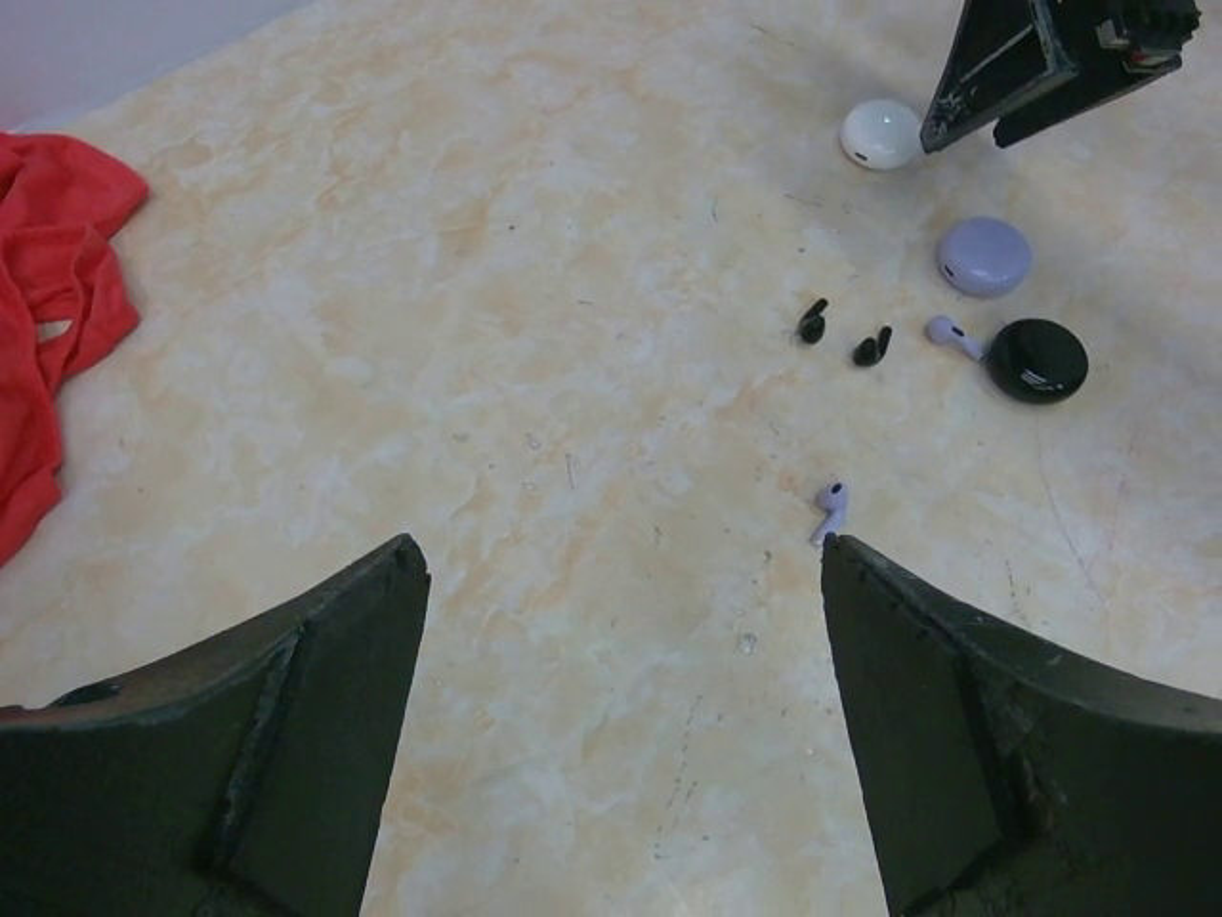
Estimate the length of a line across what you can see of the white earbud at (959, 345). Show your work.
Actual span ≈ 3.3 cm
Edge pixels: (930, 320), (976, 360)
Span in the image = sqrt((976 - 930)^2 + (360 - 320)^2) = 61 px
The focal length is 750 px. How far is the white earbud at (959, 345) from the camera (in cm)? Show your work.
Depth = focal length * actual span / span in the image = 750 * 3.3 / 61 = 40.6 cm
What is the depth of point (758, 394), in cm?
39.8
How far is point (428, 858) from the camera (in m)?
0.306
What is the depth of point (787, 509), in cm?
37.0
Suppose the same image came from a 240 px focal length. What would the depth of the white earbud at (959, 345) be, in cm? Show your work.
Depth = focal length * actual span / span in the image = 240 * 3.3 / 61 = 13.0 cm
